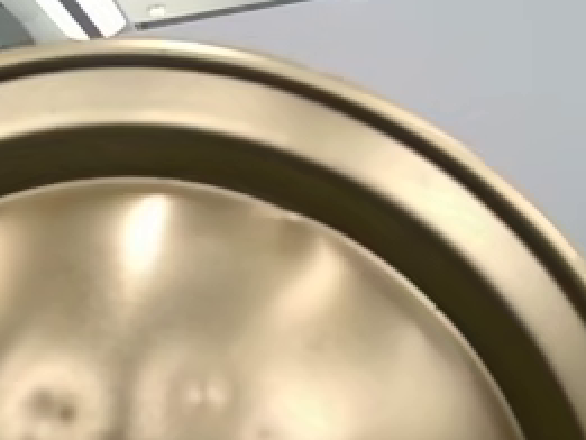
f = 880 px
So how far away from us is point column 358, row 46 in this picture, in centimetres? Approx. 54.5 cm
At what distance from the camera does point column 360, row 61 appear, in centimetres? Approx. 54.3 cm
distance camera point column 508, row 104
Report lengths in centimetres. Approx. 53.2 cm
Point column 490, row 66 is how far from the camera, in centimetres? Approx. 53.7 cm
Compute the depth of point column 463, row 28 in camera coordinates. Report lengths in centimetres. Approx. 54.3 cm
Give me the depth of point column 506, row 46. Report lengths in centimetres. Approx. 53.9 cm
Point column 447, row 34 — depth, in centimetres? Approx. 54.3 cm
